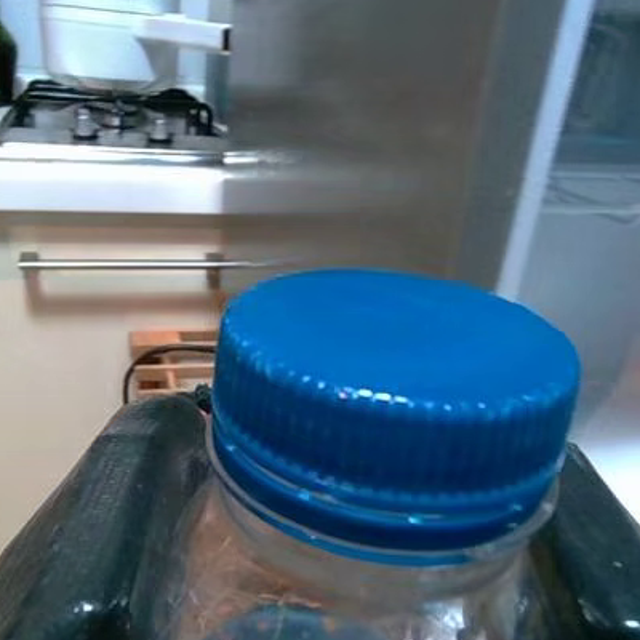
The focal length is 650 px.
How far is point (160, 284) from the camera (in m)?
0.67
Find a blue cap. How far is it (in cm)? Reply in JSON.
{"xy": [394, 408], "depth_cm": 5.5}
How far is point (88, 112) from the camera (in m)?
0.77
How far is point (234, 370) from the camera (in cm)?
6.2
